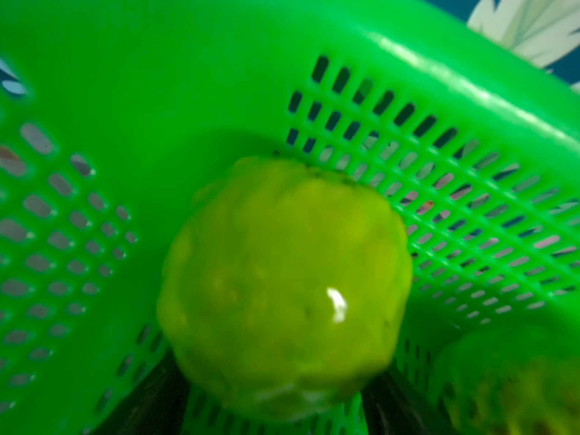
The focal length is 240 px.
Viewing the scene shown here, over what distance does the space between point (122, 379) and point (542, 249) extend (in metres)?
0.159

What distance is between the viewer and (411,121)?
2.91 inches

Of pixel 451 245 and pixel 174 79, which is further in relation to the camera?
pixel 451 245

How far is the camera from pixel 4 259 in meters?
0.073

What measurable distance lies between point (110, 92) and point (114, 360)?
93 mm

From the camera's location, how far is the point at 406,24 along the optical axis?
0.203 feet

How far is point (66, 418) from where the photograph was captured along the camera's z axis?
0.083m

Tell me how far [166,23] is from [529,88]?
96 millimetres

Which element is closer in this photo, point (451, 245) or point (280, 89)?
point (280, 89)

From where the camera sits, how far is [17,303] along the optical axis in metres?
0.077

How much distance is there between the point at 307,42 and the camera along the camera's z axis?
2.57 inches

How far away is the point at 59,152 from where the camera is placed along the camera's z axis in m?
0.077

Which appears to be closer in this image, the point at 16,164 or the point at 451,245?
the point at 16,164

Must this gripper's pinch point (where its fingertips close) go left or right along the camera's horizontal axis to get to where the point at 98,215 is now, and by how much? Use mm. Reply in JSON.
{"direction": "left", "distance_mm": 75}

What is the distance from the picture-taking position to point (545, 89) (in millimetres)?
67

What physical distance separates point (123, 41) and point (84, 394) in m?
0.113

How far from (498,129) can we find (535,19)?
76mm

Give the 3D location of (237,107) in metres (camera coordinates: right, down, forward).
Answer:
(-0.018, -0.035, 0.082)

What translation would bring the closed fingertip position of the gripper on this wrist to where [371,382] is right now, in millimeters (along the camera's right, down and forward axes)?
(31, 1, -13)

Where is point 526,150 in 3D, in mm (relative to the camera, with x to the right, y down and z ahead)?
(65, -17, 69)

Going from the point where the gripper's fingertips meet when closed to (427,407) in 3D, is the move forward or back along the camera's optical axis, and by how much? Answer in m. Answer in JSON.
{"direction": "back", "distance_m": 0.030}

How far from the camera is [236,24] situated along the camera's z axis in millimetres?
63

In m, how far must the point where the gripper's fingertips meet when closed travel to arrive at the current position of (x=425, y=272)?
0.070

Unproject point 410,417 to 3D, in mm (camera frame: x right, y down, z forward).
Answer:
(32, 50, 66)

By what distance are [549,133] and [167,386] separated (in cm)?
12.1
